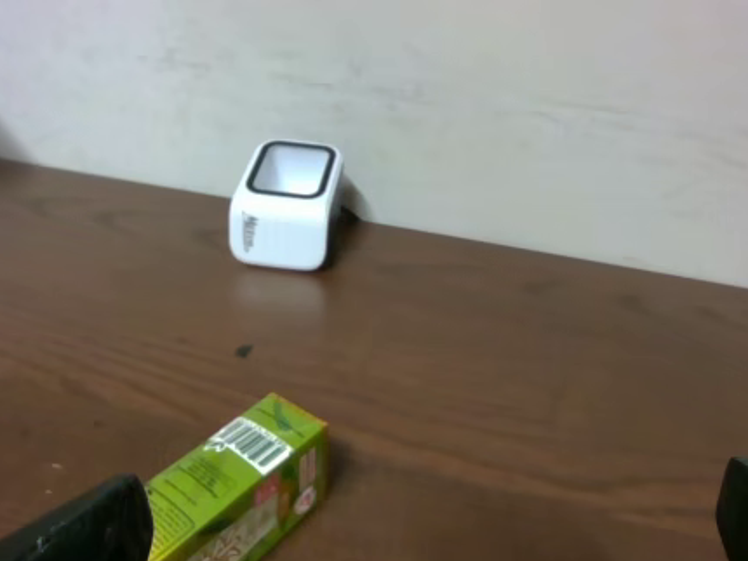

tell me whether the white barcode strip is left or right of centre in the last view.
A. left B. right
A
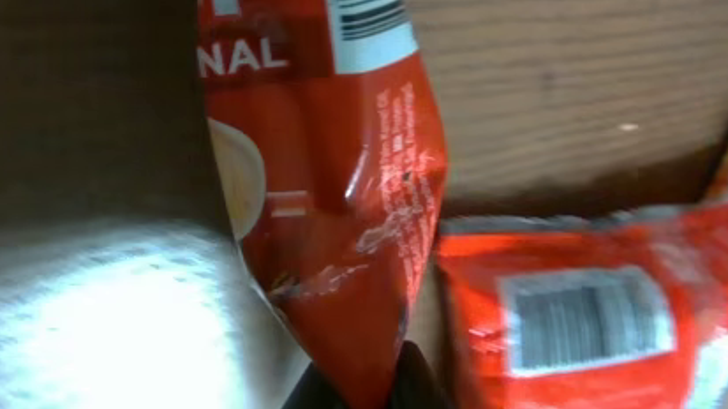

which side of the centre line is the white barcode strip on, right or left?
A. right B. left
A
